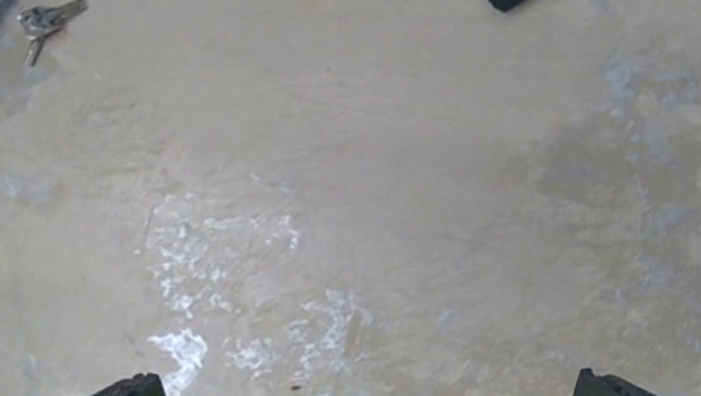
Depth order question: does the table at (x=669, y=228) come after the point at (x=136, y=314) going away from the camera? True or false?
False.
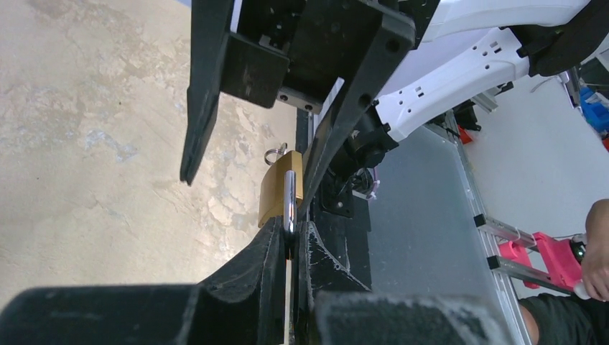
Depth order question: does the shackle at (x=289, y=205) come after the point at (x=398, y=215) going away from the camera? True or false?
False.
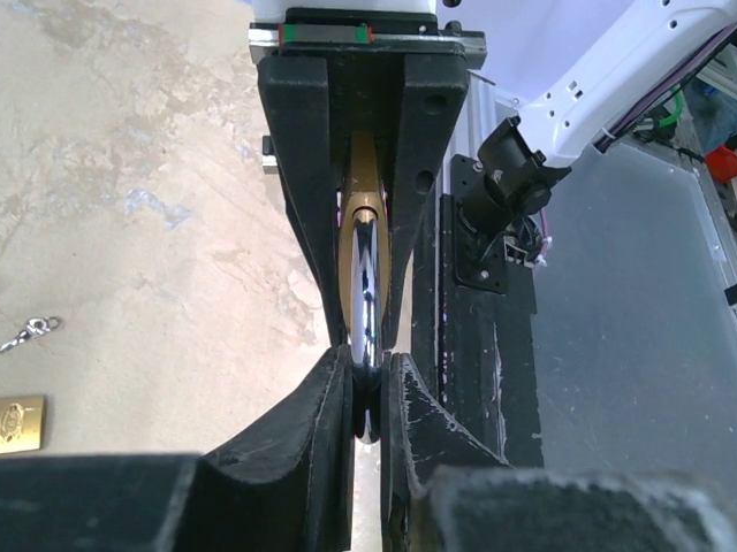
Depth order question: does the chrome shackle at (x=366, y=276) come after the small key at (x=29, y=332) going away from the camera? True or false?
False.
